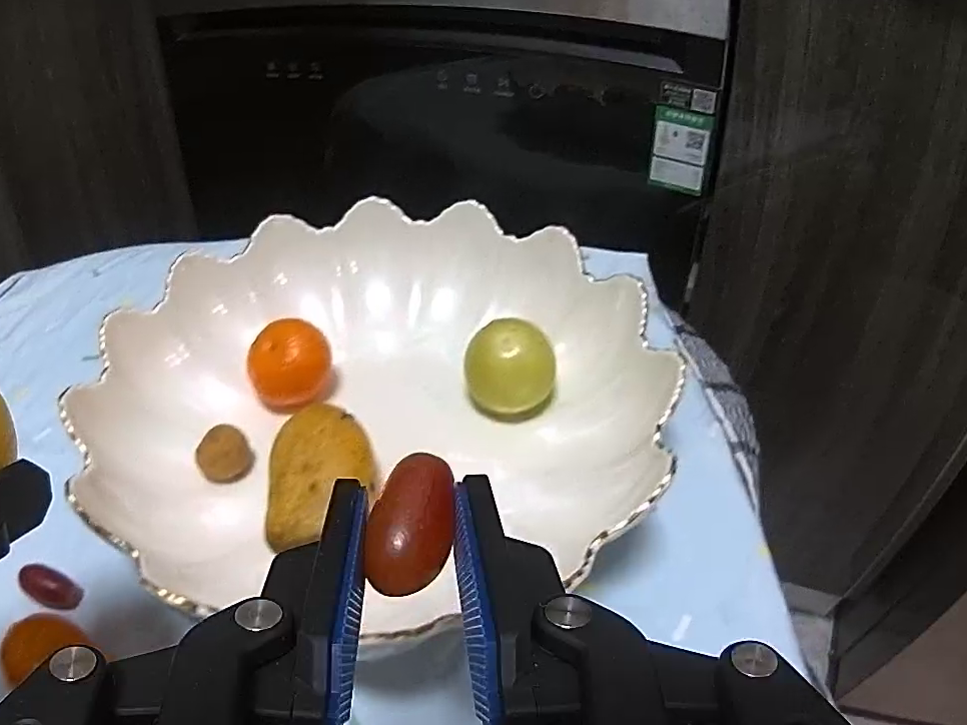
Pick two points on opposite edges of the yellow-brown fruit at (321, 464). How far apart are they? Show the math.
Physical span ≈ 5.3 cm
Endpoints: (267, 503), (366, 433)
Span in the image = sqrt((366 - 267)^2 + (503 - 433)^2) = 121 px
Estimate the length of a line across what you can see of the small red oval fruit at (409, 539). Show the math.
Physical span ≈ 2.9 cm
Endpoints: (396, 598), (428, 454)
Span in the image = sqrt((428 - 396)^2 + (598 - 454)^2) = 148 px
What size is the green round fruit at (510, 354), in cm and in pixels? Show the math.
Physical span ≈ 5.3 cm
Endpoints: (510, 317), (510, 422)
Span in the image = 422 - 317 = 105 px
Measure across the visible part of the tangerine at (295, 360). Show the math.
Physical span ≈ 4.8 cm
Endpoints: (248, 380), (331, 346)
Span in the image = sqrt((331 - 248)^2 + (380 - 346)^2) = 90 px
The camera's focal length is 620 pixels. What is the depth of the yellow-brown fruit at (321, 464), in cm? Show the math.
Depth = focal length * physical span / span in the image = 620 * 5.3 / 121 = 27.2 cm
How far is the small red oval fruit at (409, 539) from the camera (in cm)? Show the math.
Depth = focal length * physical span / span in the image = 620 * 2.9 / 148 = 12.1 cm
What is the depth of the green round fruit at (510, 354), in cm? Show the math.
Depth = focal length * physical span / span in the image = 620 * 5.3 / 105 = 31.3 cm
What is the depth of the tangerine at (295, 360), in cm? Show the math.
Depth = focal length * physical span / span in the image = 620 * 4.8 / 90 = 33.1 cm
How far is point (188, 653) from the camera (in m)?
0.07
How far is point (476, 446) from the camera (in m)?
0.30
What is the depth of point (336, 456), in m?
0.26
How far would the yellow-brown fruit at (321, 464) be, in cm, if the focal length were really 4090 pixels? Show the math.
Depth = focal length * physical span / span in the image = 4090 * 5.3 / 121 = 179.1 cm
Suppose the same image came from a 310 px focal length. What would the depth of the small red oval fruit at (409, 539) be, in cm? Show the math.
Depth = focal length * physical span / span in the image = 310 * 2.9 / 148 = 6.1 cm
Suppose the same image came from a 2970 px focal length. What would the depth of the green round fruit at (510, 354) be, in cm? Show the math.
Depth = focal length * physical span / span in the image = 2970 * 5.3 / 105 = 149.9 cm
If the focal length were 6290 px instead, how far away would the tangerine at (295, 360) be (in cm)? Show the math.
Depth = focal length * physical span / span in the image = 6290 * 4.8 / 90 = 335.5 cm
